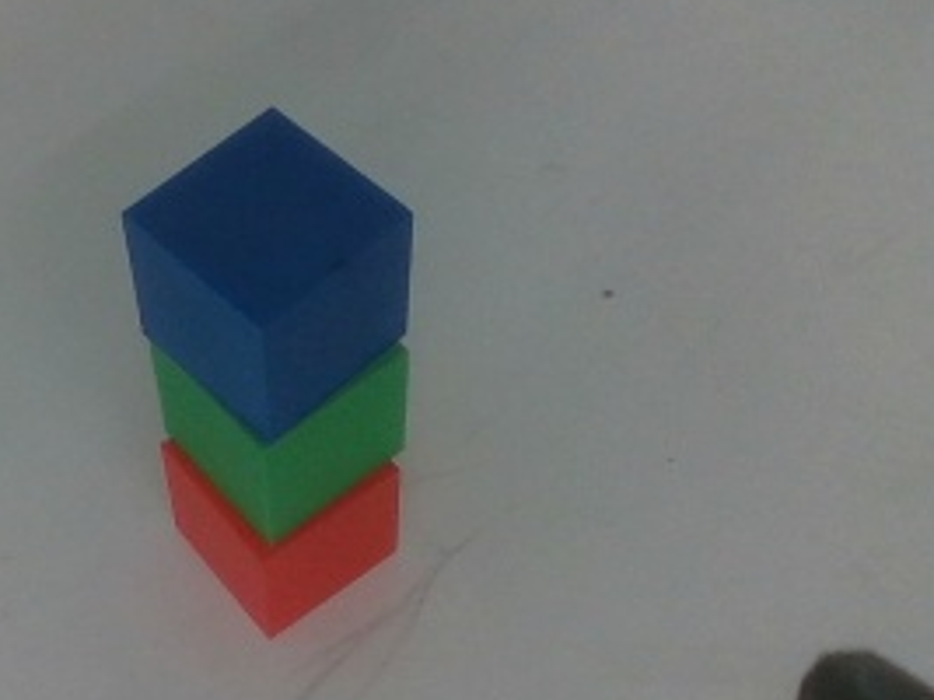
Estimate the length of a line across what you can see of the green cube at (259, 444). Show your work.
Actual size ≈ 6.0 cm
Endpoints: (180, 444), (400, 444)
Size in pixels = 400 - 180 = 220 px
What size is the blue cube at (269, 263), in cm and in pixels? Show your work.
Actual size ≈ 6.6 cm
Endpoints: (189, 164), (359, 374)
Size in pixels = √((359 - 189)² + (374 - 164)²) = 270 px
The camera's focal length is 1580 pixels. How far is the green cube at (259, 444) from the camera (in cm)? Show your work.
Distance = focal length · actual size / size in pixels = 1580 · 6.0 / 220 = 43.1 cm
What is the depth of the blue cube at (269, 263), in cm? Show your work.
Distance = focal length · actual size / size in pixels = 1580 · 6.6 / 270 = 38.6 cm
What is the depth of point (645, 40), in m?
0.62
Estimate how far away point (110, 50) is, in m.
0.65
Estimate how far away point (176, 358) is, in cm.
40.1
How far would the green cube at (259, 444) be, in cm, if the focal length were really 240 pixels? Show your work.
Distance = focal length · actual size / size in pixels = 240 · 6.0 / 220 = 6.5 cm
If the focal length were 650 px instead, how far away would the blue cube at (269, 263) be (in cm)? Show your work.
Distance = focal length · actual size / size in pixels = 650 · 6.6 / 270 = 15.9 cm
